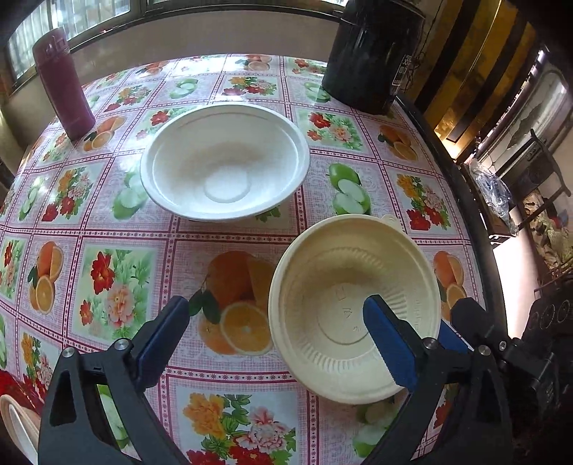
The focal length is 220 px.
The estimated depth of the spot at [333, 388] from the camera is 114 mm.
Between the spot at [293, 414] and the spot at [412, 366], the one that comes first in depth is the spot at [412, 366].
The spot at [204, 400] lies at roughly 133 mm from the camera.
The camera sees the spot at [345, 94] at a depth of 327 mm.
